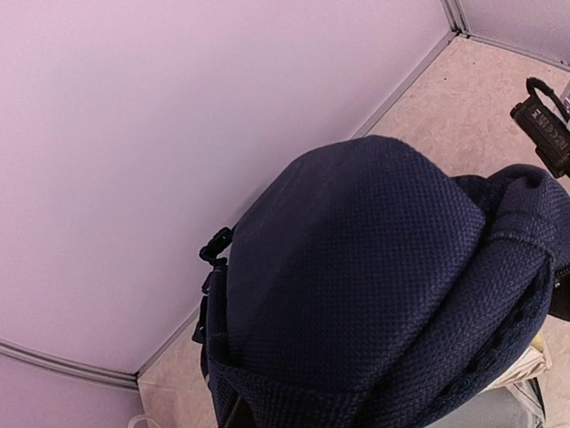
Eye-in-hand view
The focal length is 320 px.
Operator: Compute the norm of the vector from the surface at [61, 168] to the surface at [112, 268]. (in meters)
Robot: Close to 0.214 metres.
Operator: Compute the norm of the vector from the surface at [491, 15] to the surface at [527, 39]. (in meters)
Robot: Close to 0.092 metres.
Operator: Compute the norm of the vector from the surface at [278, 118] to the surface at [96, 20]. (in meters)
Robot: Close to 0.335 metres.
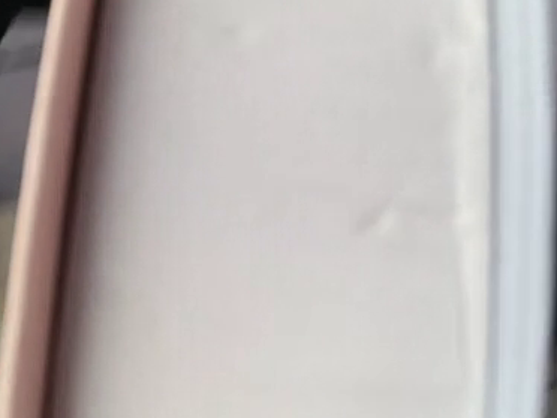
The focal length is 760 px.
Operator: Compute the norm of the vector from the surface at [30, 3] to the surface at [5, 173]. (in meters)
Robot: Close to 0.495 metres.
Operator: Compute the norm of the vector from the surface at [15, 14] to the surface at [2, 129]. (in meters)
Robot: Close to 0.450 metres.
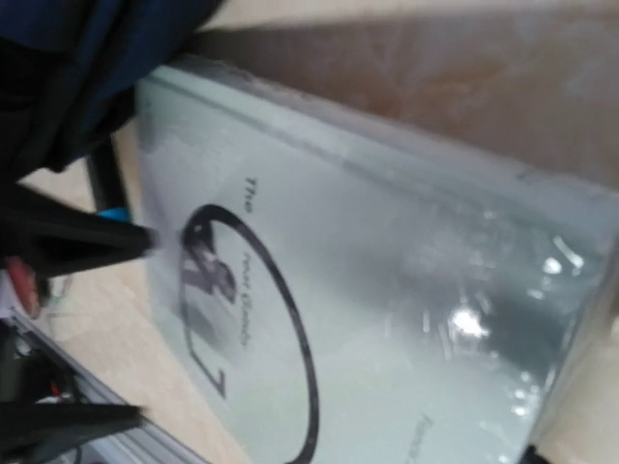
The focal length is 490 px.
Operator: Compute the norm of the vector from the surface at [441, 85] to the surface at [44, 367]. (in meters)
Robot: Close to 0.623 metres.
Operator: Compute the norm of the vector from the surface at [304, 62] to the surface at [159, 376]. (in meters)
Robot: Close to 0.251 metres.
